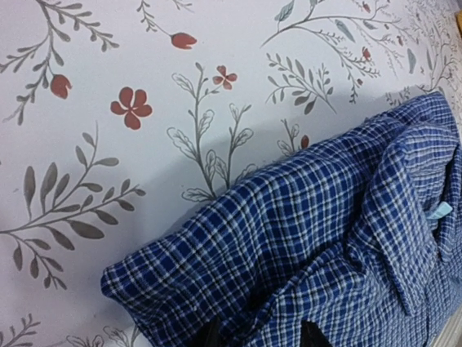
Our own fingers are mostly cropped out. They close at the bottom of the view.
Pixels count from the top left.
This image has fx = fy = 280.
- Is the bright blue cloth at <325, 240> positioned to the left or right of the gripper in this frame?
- Right
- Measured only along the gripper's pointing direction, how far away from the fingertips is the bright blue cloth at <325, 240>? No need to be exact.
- 0.04 m
